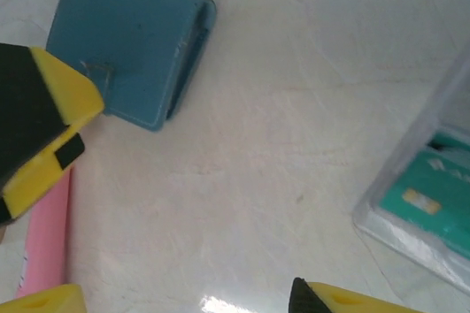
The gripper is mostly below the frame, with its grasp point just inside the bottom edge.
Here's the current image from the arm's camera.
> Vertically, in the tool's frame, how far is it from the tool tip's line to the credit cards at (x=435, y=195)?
0.5 inches up.
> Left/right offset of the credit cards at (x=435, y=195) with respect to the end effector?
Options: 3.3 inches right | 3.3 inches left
3.3 inches right
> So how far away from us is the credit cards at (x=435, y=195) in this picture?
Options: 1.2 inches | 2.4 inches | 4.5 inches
4.5 inches
